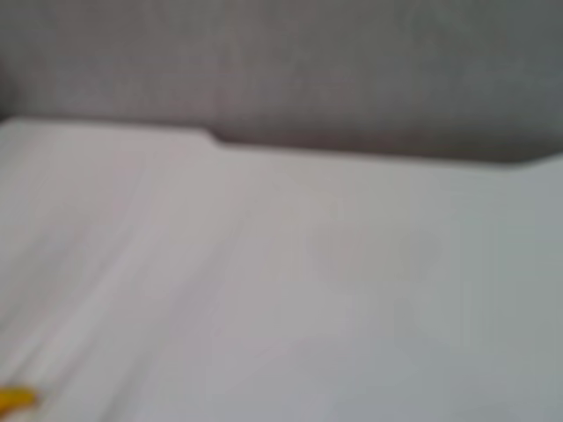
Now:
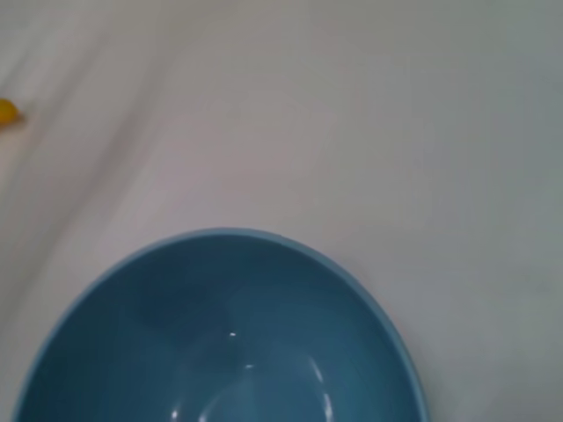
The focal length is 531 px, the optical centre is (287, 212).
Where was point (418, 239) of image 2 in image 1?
out of view
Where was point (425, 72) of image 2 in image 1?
[347, 387]
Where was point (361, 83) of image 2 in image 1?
[301, 394]
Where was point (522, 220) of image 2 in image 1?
out of view
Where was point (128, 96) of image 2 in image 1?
[122, 399]
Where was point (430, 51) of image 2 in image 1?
[350, 370]
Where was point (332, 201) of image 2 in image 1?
out of view
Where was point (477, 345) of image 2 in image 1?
out of view
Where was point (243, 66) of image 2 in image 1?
[213, 376]
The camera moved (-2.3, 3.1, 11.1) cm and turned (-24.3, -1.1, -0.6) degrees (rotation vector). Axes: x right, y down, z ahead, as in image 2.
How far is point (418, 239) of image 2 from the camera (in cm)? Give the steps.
Same point in image 1: out of view, so can't triangulate
Estimated depth ≈ 25.1 cm
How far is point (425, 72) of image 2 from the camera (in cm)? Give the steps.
Same point in image 1: (347, 387)
Lens distortion: small
With the camera's turn undone = (347, 387) rotated by (24.3, 1.1, 0.6) degrees = (354, 156)
Disparity in y = 156 - 72 = 84 px
Pixels from centre = 156 - 212 = -56 px
Depth = (focal length × move down - pixels from centre × move ahead) / disparity = (531 × 3.1 - (-56) × 11.1) / 84 = (1646.1 - (-621.6)) / 84 = 2267.7 / 84 = 27.0 cm
